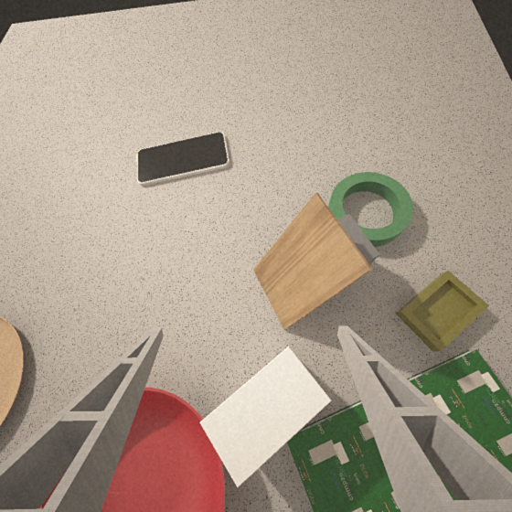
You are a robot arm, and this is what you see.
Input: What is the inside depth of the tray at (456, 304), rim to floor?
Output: 8 mm
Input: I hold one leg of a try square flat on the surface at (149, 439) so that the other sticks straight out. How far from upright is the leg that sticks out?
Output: 1 deg
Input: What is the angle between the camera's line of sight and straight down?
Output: 22 deg
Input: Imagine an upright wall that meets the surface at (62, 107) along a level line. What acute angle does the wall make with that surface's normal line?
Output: 0 deg
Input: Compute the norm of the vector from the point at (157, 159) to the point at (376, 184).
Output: 357 mm
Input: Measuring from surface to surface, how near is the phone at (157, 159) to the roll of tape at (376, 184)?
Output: 178 mm
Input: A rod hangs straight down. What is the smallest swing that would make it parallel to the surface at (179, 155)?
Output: 90 deg
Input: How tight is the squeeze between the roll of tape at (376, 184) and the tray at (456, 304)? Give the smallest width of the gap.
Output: 70 mm
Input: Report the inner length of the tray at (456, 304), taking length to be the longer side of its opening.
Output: 65 mm
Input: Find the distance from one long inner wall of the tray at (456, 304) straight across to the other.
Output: 39 mm
